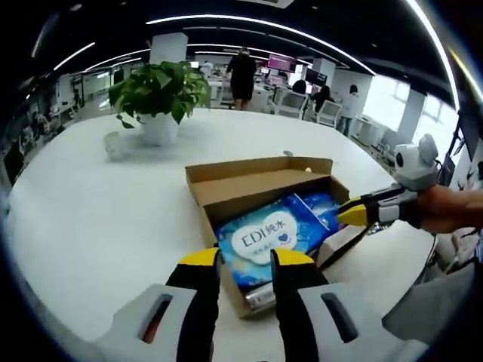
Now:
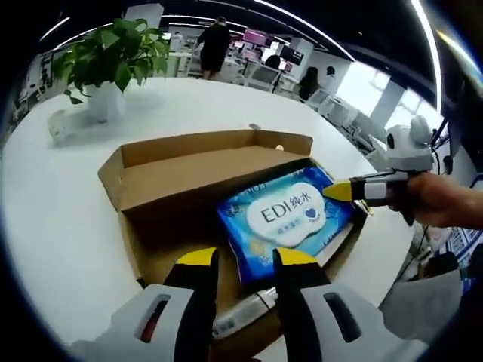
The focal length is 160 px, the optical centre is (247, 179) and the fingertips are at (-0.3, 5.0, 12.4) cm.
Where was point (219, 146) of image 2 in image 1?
[262, 170]
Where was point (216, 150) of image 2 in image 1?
[259, 173]
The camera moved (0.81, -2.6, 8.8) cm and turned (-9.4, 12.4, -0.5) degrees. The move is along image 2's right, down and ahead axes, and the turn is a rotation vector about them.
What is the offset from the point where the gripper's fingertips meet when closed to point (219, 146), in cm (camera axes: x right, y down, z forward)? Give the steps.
In image 1: (262, 170)
Lens distortion: small
Corrected for the turn = (262, 170) rotated by (9.4, -12.4, 0.5) degrees = (227, 143)
Parallax in x = 227 - 219 = 8 px, too small to triangulate
Estimated depth ≈ 32.5 cm
Right of the camera ≈ -5.9 cm
Down from the camera ≈ -6.8 cm
From the fingertips = (right, down, depth) - fingertips = (-5.9, -6.8, 32.5) - (-0.3, 5.0, 12.4) = (-5.6, -11.8, 20.1) cm
Between the fingers? no
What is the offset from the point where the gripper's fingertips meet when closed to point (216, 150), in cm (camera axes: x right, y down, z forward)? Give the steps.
In image 1: (259, 173)
Lens distortion: small
Corrected for the turn = (259, 173) rotated by (9.4, -12.4, 0.5) degrees = (224, 146)
Parallax in x = 224 - 216 = 8 px, too small to triangulate
Estimated depth ≈ 32.3 cm
Right of the camera ≈ -6.5 cm
Down from the camera ≈ -6.0 cm
From the fingertips = (right, down, depth) - fingertips = (-6.5, -6.0, 32.3) - (-0.3, 5.0, 12.4) = (-6.2, -11.0, 19.9) cm
Between the fingers? no
